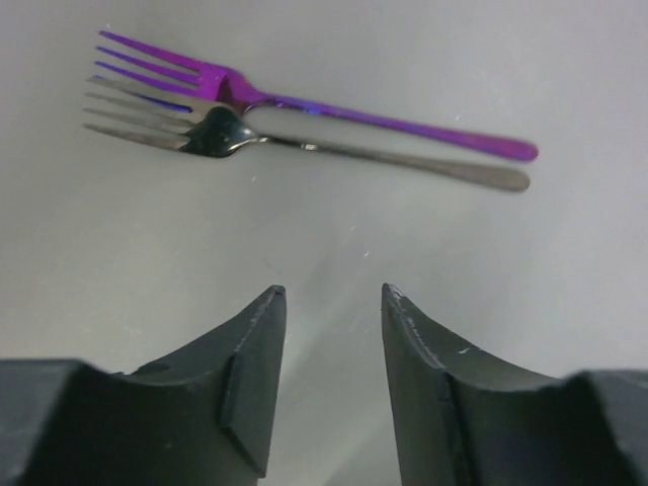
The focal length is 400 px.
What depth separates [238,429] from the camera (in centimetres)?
8.4

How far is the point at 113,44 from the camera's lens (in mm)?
160

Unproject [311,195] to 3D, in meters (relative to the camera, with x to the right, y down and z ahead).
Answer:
(-0.008, -0.022, 0.186)

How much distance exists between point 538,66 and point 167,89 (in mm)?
193

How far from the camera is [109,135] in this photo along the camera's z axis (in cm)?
16.2

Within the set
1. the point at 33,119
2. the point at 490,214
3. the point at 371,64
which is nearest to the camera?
the point at 33,119

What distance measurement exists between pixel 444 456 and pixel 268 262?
12.8 cm

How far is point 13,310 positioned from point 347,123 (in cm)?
16.3

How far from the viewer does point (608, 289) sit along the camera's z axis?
0.239 metres

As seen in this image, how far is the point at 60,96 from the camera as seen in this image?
0.156m

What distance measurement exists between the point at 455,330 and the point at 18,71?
0.228 m

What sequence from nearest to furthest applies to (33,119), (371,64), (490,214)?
(33,119)
(371,64)
(490,214)

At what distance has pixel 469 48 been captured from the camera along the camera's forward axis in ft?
0.668

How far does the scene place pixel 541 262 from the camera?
0.225 m

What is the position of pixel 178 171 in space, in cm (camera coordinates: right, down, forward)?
(-6.5, -3.1, 17.0)

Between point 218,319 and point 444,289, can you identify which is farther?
point 444,289

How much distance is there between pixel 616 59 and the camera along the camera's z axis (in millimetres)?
230

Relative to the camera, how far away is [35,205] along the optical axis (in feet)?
0.514

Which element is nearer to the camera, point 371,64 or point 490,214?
point 371,64

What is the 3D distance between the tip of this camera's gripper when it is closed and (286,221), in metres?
0.050

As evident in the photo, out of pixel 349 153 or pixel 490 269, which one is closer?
pixel 349 153

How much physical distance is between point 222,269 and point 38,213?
0.247 feet

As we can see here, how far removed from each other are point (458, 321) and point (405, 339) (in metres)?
0.123

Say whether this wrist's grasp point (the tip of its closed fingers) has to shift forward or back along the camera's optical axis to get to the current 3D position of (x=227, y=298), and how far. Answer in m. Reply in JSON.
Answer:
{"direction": "forward", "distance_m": 0.030}

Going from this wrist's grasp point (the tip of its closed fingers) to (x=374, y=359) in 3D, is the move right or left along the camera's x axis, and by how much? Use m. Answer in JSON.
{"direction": "right", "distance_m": 0.022}

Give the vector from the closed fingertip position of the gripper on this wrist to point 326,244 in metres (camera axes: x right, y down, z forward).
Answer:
(-0.002, -0.019, 0.041)

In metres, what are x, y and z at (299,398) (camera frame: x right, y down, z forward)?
(-0.015, 0.075, 0.191)
